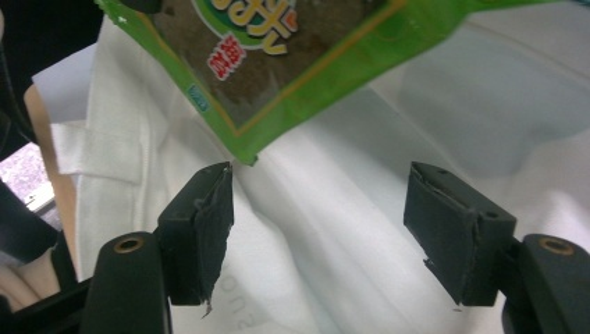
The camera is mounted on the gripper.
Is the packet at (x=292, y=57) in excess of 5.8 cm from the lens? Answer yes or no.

yes

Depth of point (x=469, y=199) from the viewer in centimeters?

7.7 cm

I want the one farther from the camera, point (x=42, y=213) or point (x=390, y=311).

point (x=42, y=213)

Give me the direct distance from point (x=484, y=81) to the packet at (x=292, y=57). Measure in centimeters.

12.3 cm

